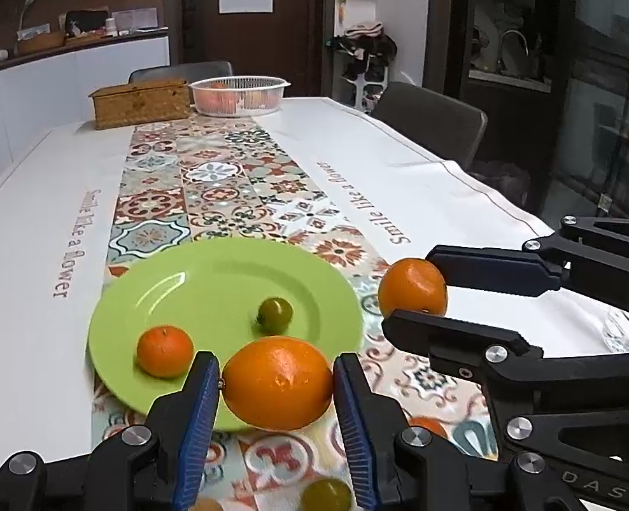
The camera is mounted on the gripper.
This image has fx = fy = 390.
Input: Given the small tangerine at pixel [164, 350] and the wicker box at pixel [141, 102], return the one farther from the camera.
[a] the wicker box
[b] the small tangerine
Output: [a] the wicker box
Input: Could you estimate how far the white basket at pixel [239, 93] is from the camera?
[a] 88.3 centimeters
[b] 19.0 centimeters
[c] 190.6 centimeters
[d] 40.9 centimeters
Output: [a] 88.3 centimeters
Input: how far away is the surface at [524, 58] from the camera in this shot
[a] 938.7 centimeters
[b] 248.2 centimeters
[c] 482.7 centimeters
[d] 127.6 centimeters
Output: [b] 248.2 centimeters
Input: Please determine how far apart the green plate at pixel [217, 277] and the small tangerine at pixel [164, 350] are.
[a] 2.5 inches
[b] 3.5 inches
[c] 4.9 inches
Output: [c] 4.9 inches
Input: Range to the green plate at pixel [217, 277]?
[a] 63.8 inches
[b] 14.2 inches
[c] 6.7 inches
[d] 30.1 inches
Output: [b] 14.2 inches
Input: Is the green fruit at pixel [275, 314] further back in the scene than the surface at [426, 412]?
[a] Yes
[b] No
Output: [a] Yes
